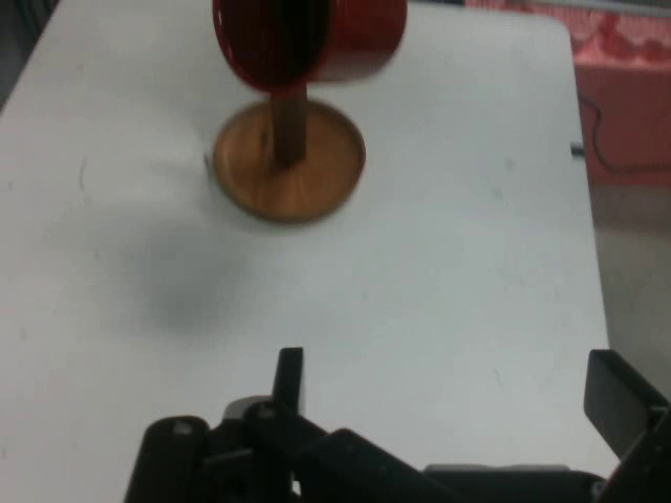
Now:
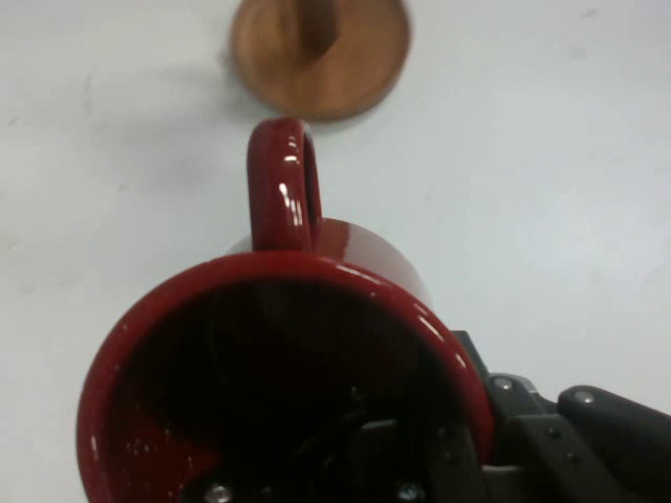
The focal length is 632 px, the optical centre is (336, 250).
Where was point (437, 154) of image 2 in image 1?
[378, 259]
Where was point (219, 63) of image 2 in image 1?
[202, 167]
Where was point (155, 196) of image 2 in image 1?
[128, 267]
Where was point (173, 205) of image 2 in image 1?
[143, 277]
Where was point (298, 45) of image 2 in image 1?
[271, 161]
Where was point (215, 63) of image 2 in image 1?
[198, 167]
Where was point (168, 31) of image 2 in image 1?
[161, 138]
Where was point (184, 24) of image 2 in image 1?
[176, 134]
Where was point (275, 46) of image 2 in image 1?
[251, 159]
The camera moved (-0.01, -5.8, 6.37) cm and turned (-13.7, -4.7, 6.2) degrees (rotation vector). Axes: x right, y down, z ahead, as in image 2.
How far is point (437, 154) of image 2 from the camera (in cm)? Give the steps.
In image 1: (378, 259)
Lens distortion: small
Without the rotation = (378, 259) rotated by (13.7, 4.7, -6.2) degrees = (425, 97)
Shift in y = 97 - 154 = -57 px
Pixels from centre = 97 - 250 = -153 px
Depth = (focal length × move down - pixels from centre × move ahead) / shift = (632 × (-5.8) - (-153) × 6.37) / (-57) = (-3665.6 - (-974.61)) / (-57) = -2690.99 / (-57) = 47.2 cm
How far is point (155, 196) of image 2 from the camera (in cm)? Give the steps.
In image 1: (128, 267)
Lens distortion: small
Without the rotation = (128, 267) rotated by (13.7, 4.7, -6.2) degrees = (176, 135)
Shift in y = 135 - 196 = -61 px
Pixels from centre = 135 - 250 = -115 px
Depth = (focal length × move down - pixels from centre × move ahead) / shift = (632 × (-5.8) - (-115) × 6.37) / (-61) = (-3665.6 - (-732.55)) / (-61) = -2933.05 / (-61) = 48.1 cm
